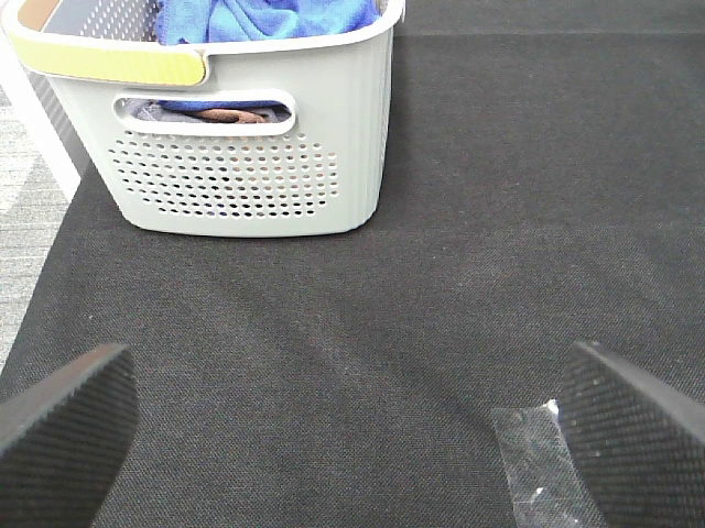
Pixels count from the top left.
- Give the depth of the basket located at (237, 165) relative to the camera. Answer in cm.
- About 40.1 centimeters
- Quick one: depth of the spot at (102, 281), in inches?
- About 17.8 inches
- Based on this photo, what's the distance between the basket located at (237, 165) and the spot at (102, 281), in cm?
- About 15.8 centimeters
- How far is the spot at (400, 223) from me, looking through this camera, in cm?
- About 48.5 centimeters
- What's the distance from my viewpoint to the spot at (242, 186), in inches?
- About 16.7 inches
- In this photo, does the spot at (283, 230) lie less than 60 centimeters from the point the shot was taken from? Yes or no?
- Yes
